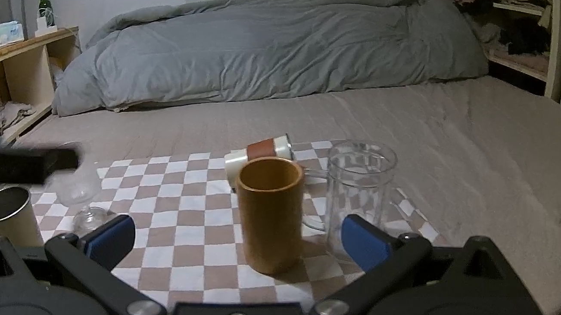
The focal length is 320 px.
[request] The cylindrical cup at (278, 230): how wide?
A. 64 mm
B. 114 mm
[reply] A
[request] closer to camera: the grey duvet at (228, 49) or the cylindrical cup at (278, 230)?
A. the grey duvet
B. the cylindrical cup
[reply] B
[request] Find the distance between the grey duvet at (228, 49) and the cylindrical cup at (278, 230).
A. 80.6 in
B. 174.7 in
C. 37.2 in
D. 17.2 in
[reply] C
